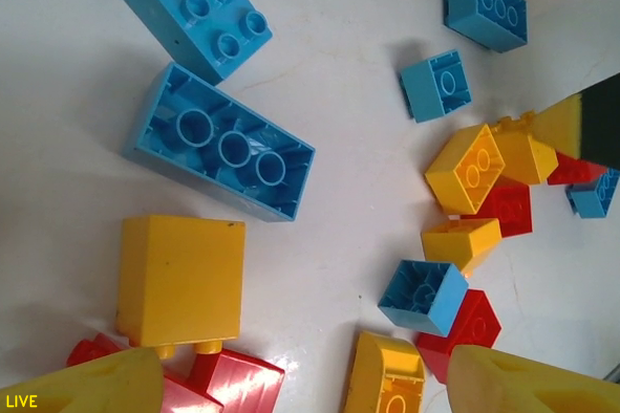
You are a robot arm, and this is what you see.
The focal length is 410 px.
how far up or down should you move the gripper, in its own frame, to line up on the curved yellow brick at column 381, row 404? down: 3 inches
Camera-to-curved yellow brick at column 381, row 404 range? ~7 inches
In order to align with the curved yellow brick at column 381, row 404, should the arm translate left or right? right
